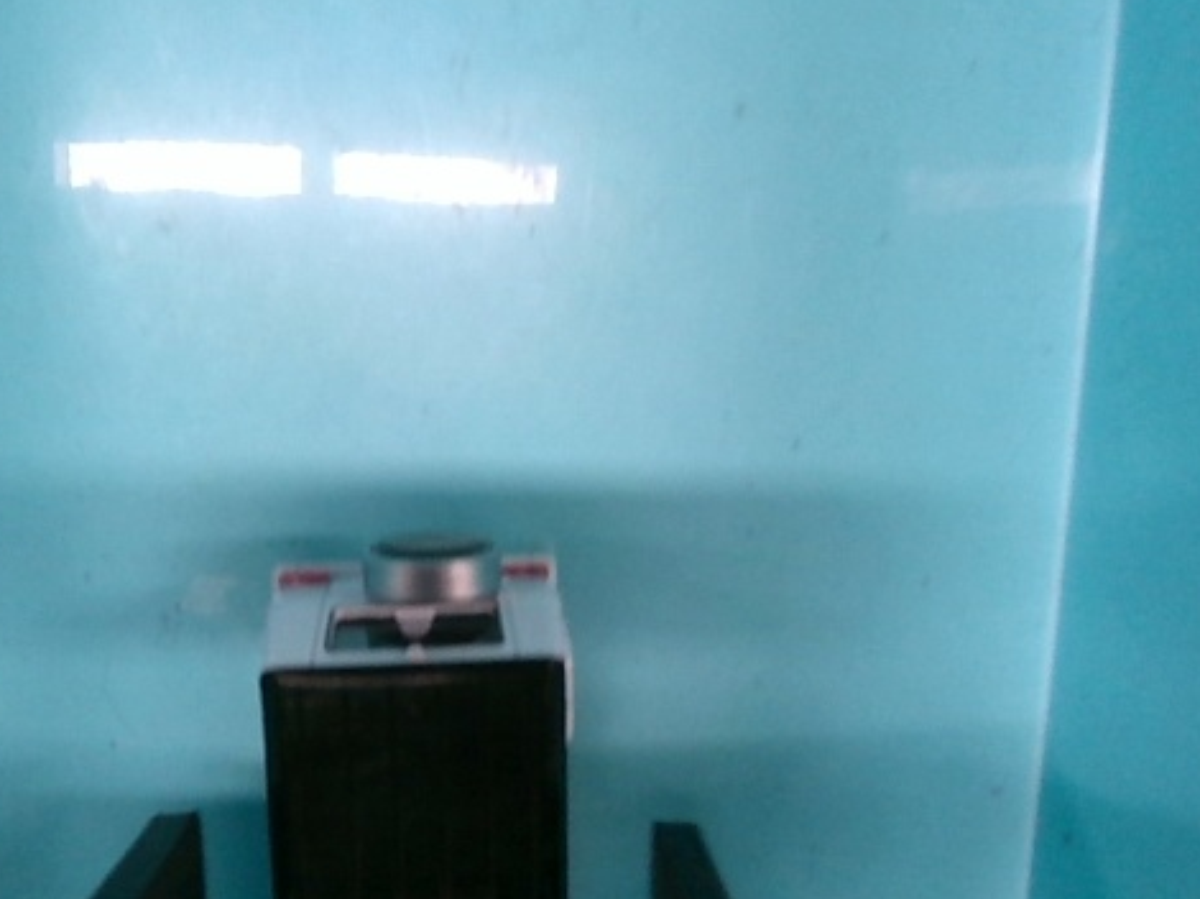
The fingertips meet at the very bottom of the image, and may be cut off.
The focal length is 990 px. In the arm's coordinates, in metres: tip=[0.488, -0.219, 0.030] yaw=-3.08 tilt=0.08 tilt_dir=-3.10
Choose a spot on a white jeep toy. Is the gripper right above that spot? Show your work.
White jeep toy: at (422, 872)
Spot straight below the gripper: (434, 864)
Error right in the picture ≈ -0.002 m
Error up in the picture ≈ 0.009 m
Picture right, in the arm's axes = (cos(yaw), sin(yaw)) = (cos(-3.08), sin(-3.08)) = (-0.998, -0.062)
Picture up, in the arm's axes = (-sin(yaw), cos(yaw)) = (0.062, -0.998)
Move = error right × picture right + error up × picture up = -0.002 × (-0.998, -0.062) + 0.009 × (0.062, -0.998) = (0.003, -0.009) m
Goal = tip + move = (0.488, -0.219) + (0.003, -0.009) = (0.491, -0.228) m
Distance to move = √(0.003² + (-0.009)²) = 0.009 m
Lined up (within 0.02 m)? 0.009 < 0.02, so yes
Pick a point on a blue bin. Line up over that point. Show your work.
Blue bin: at (494, 323)
Spot straight below the gripper: (434, 864)
Error right in the picture ≈ 0.014 m
Error up in the picture ≈ 0.090 m
Picture right, in the arm's axes = (cos(yaw), sin(yaw)) = (cos(-3.08), sin(-3.08)) = (-0.998, -0.062)
Picture up, in the arm's axes = (-sin(yaw), cos(yaw)) = (0.062, -0.998)
Move = error right × picture right + error up × picture up = 0.014 × (-0.998, -0.062) + 0.090 × (0.062, -0.998) = (-0.008, -0.091) m
Goal = tip + move = (0.488, -0.219) + (-0.008, -0.091) = (0.480, -0.310) m
Distance to move = √((-0.008)² + (-0.091)²) = 0.091 m
Lined up to begin with (within 0.02 m)? 0.091 ≥ 0.02, so no
